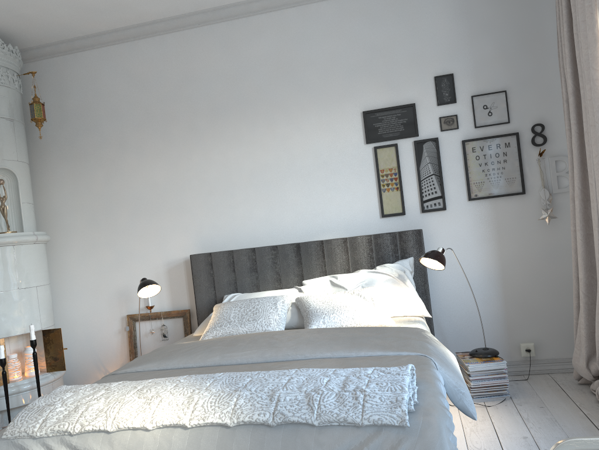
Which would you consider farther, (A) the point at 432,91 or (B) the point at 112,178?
(B) the point at 112,178

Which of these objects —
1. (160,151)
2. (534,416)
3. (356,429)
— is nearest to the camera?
(356,429)

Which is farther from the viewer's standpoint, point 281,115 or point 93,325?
point 93,325

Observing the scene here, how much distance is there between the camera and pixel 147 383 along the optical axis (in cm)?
199

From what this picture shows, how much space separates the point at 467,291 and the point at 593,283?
2.67ft

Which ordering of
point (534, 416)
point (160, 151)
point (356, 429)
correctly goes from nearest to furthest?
point (356, 429), point (534, 416), point (160, 151)

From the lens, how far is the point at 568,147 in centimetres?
313

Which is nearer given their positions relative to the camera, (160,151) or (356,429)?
(356,429)

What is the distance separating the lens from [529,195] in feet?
11.4

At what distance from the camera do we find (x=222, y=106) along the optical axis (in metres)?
3.90

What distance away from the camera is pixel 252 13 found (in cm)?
382

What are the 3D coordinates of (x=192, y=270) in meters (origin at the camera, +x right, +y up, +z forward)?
(-0.79, -0.27, 3.82)

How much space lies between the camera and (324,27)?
3.73m

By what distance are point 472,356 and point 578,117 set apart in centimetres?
153

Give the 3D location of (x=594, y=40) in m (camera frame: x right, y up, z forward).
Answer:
(1.47, 0.96, 2.58)

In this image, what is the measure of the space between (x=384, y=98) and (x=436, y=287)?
1.38 metres

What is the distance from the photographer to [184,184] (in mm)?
3987

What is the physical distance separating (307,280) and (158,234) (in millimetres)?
1274

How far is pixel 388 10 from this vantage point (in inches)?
143

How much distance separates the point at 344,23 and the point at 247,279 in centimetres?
195

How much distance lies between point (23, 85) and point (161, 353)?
287 cm

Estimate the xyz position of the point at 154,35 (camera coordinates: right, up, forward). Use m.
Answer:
(-1.12, 1.53, 4.00)

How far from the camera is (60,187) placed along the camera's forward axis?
4211 mm
